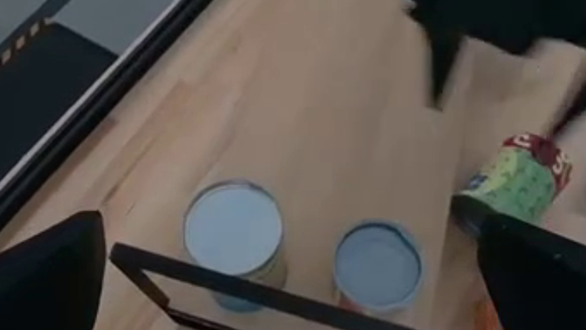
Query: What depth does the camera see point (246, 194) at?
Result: about 37.8 centimeters
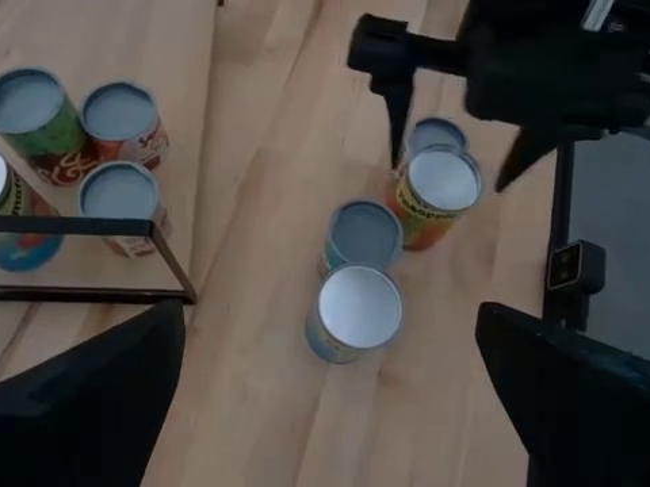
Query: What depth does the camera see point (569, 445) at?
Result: about 7.9 centimeters
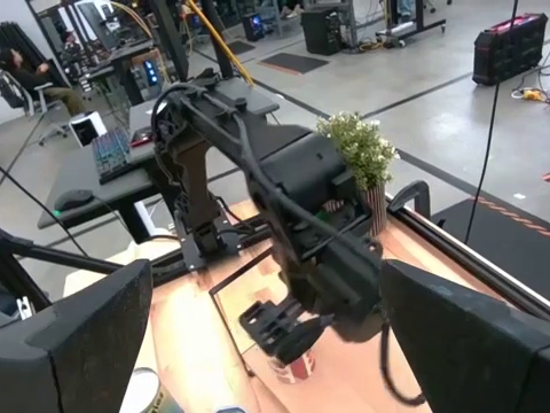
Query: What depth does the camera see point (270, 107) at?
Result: about 110.9 centimeters
